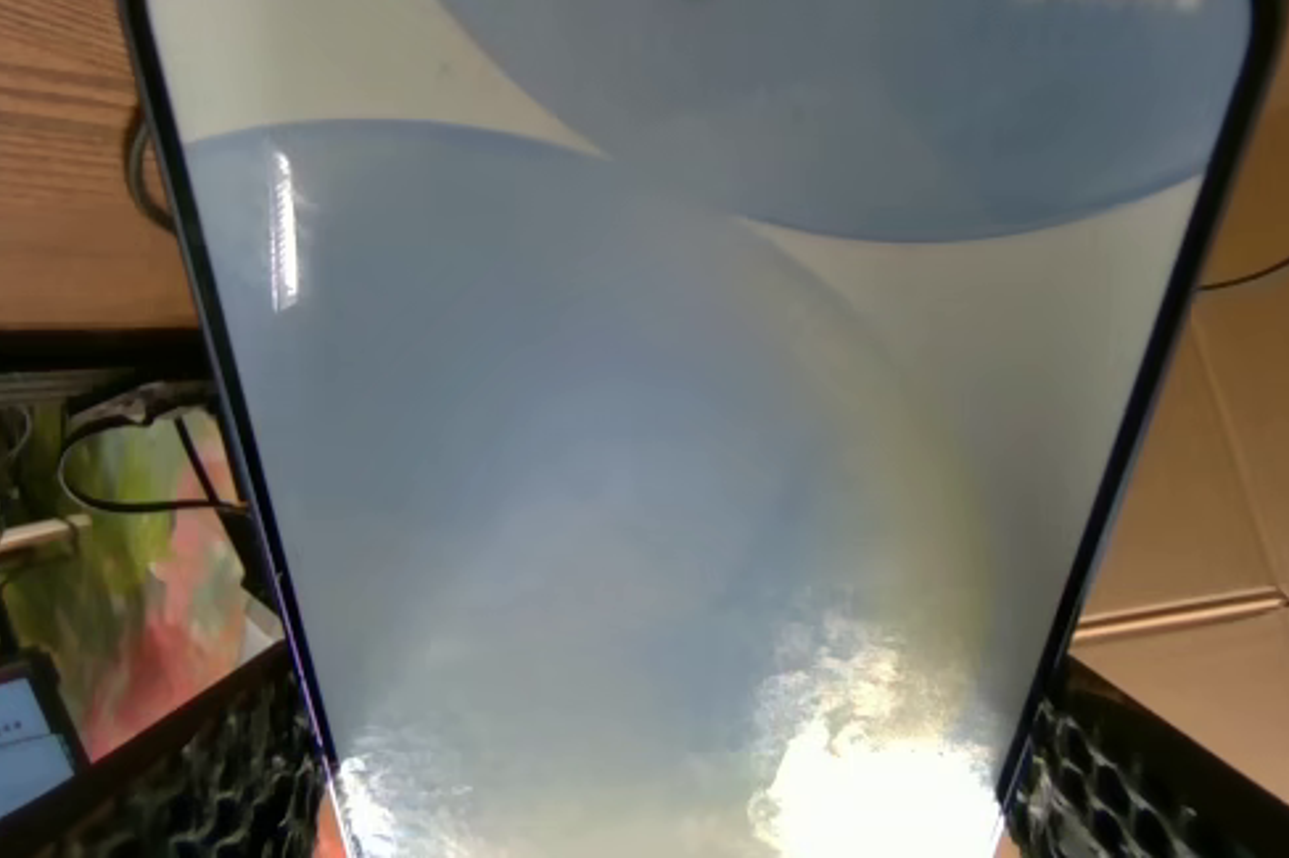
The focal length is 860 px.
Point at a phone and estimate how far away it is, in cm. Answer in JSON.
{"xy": [698, 201], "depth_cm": 6.5}
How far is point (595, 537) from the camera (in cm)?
8.0
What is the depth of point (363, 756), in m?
0.09
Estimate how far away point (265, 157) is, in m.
0.06
